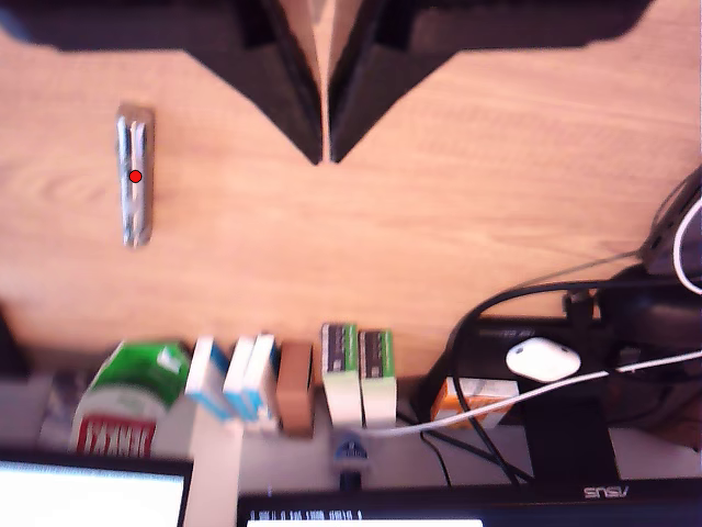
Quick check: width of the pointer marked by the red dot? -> 0.018m
